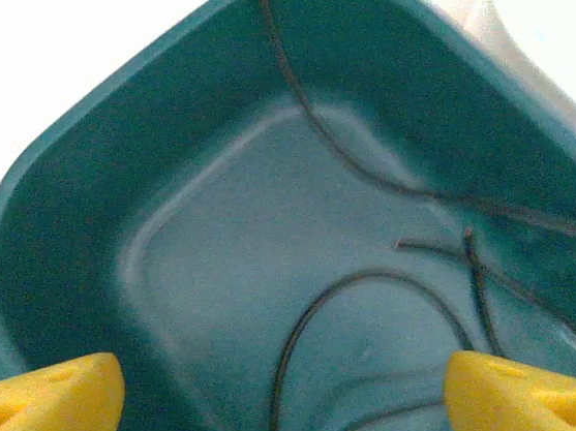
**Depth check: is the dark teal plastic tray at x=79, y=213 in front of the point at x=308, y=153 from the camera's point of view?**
Yes

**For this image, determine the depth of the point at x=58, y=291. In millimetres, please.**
137 millimetres

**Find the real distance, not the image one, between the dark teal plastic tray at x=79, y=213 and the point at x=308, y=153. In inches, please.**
3.8 inches

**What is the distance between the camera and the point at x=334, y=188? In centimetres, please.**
17.8 centimetres

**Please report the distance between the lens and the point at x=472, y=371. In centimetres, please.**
8.2 centimetres

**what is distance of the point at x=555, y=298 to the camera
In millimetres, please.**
161 millimetres

